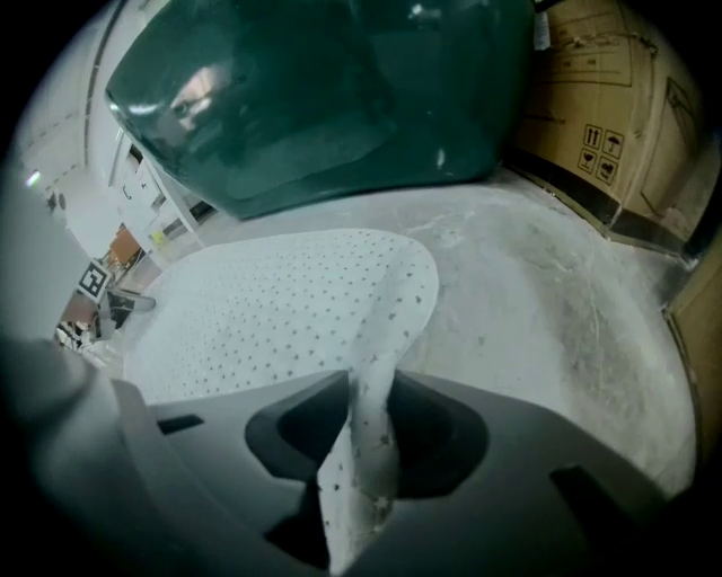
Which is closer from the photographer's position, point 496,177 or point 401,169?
point 401,169

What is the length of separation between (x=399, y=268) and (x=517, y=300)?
0.376 ft

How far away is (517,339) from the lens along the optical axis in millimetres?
105

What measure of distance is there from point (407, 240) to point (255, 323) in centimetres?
19.3

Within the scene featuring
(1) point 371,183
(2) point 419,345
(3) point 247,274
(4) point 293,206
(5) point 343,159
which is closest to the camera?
(2) point 419,345

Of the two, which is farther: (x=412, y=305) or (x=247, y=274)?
(x=247, y=274)

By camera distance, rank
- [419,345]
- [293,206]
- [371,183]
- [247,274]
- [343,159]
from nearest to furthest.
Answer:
[419,345] → [247,274] → [343,159] → [371,183] → [293,206]

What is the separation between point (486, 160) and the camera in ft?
0.843

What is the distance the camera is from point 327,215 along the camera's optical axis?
30.0 centimetres

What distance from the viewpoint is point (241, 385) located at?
122 millimetres

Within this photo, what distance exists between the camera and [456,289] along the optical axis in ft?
0.483

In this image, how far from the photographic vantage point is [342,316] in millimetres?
142

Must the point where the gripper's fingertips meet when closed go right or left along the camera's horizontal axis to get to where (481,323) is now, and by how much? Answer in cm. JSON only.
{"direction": "right", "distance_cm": 9.9}

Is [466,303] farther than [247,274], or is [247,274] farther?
[247,274]

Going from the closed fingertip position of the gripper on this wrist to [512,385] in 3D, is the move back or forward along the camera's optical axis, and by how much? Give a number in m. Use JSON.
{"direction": "back", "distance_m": 0.020}

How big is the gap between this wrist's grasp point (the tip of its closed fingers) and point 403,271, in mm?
89

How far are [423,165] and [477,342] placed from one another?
1.036 feet

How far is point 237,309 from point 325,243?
0.140 m

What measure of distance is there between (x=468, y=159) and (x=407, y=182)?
5.16 inches

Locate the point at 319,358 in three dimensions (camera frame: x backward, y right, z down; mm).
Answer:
(-120, -36, 54)

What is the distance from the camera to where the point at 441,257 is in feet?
0.581

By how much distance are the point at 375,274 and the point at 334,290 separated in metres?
0.043

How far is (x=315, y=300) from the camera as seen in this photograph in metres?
0.159

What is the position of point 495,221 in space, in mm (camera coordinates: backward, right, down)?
(-206, 189, -98)

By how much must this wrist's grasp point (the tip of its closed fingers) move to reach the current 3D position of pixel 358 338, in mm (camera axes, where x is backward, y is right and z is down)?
(-24, 0, -13)

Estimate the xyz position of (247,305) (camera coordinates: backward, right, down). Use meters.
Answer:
(-0.173, -0.139, 0.021)

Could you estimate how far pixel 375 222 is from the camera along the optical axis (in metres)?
0.249
